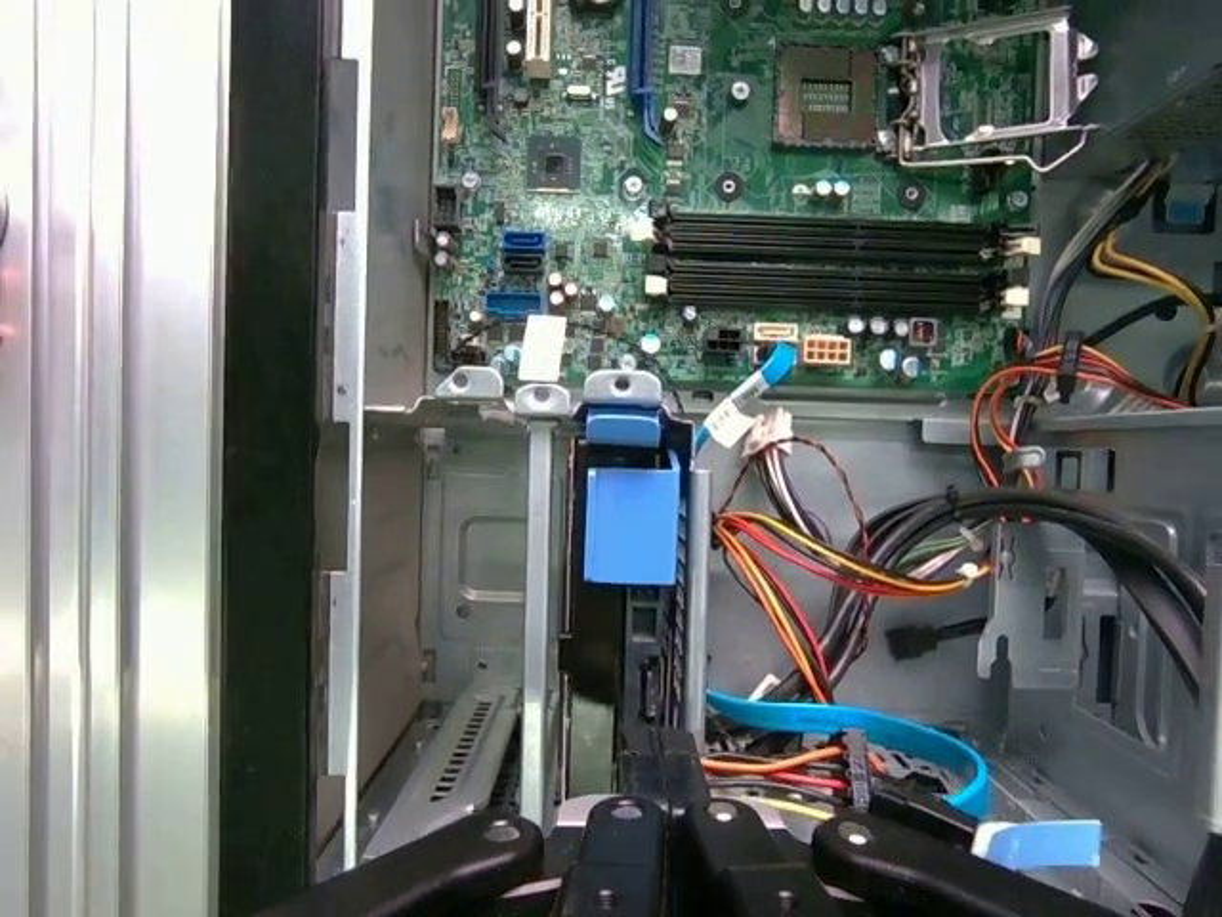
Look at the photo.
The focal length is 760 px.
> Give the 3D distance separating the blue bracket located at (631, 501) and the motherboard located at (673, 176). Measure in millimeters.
~186 millimeters
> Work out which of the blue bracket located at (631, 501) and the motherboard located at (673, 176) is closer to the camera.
the blue bracket
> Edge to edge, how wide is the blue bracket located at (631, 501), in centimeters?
~2.1 centimeters
